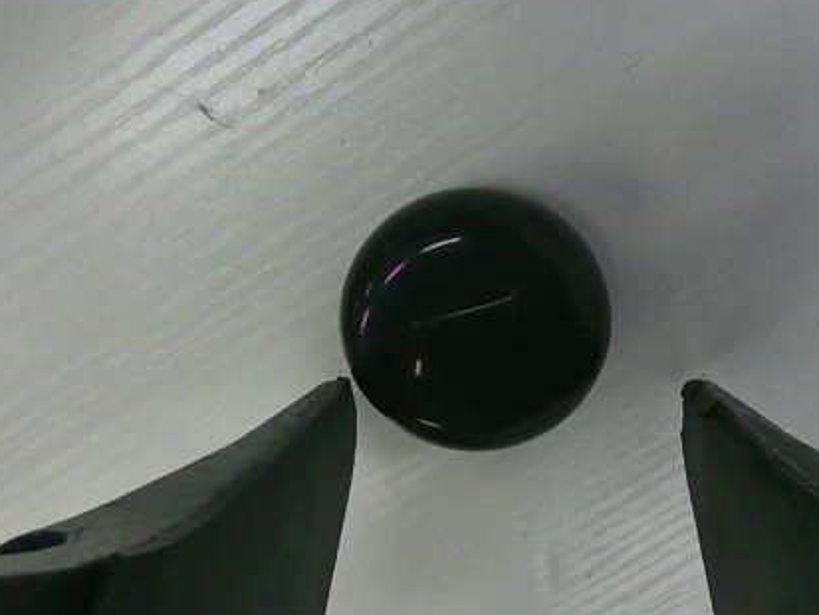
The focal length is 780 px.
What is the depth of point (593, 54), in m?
0.138
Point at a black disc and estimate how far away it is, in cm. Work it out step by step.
Location: (476, 306)
Endpoints: (342, 319), (609, 319)
Size in pixels = 609 - 342 = 267 px
True size ~ 4.8 cm
Depth = focal length * true size / size in pixels = 780 * 4.8 / 267 = 14.0 cm
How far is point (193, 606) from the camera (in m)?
0.076
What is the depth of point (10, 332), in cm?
15.0
